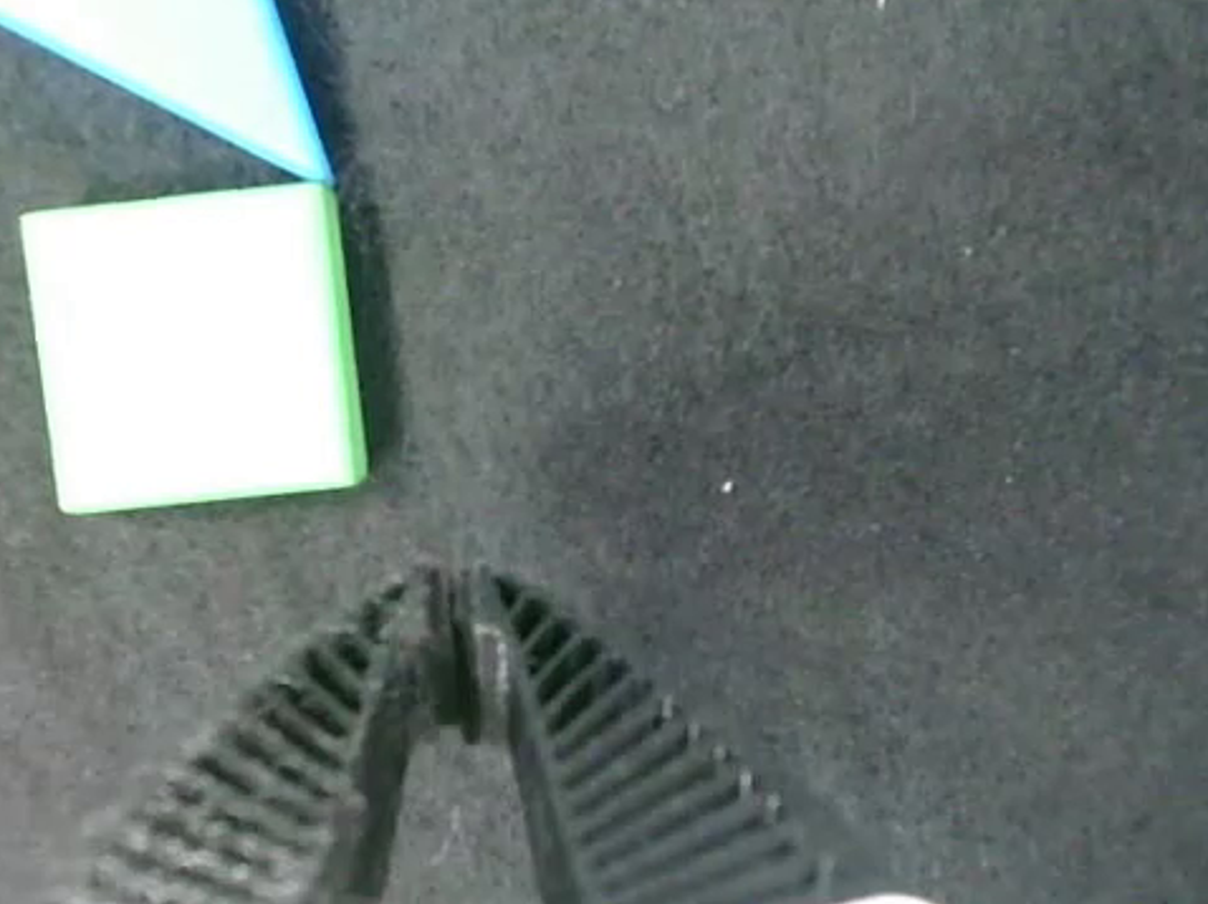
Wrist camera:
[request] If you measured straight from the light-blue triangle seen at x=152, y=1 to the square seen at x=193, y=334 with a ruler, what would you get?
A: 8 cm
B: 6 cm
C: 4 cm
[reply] C
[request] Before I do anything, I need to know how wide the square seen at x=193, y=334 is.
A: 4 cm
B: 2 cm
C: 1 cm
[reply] A
